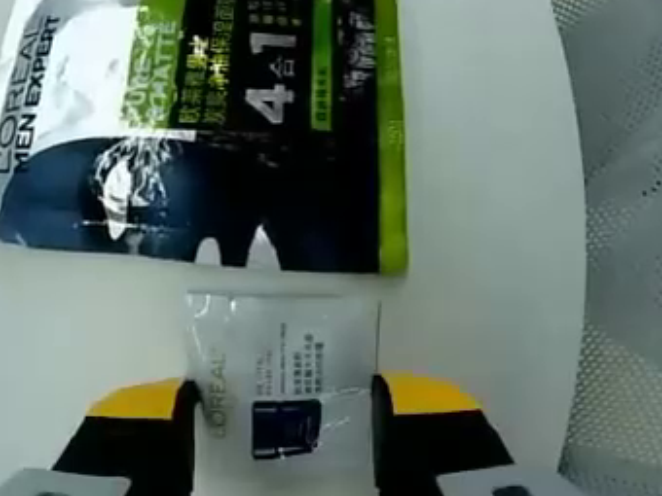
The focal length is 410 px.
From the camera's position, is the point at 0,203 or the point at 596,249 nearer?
the point at 0,203

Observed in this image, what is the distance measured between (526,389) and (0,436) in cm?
20.9

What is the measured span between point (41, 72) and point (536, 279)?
0.203 m

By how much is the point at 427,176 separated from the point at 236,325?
0.081m

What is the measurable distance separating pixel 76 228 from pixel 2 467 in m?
0.114

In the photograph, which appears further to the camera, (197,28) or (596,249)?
(596,249)

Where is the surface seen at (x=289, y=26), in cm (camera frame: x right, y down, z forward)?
(-1.3, -7.7, 12.8)

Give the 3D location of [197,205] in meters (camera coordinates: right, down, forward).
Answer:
(-0.042, -0.013, 0.123)

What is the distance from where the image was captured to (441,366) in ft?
0.454

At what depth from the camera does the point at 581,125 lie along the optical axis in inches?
6.25

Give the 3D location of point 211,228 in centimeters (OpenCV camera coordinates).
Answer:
(-3.7, -0.6, 12.4)

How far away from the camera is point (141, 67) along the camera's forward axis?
0.120 m

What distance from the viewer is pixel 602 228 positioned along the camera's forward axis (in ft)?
0.527

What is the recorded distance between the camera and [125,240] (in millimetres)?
120

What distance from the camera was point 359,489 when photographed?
13.4 centimetres

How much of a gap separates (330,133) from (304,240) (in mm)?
36

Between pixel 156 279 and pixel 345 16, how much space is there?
11.3cm

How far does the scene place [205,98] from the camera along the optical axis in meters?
0.124

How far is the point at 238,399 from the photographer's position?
12.8cm

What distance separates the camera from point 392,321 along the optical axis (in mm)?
136

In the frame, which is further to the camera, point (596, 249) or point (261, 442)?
point (596, 249)
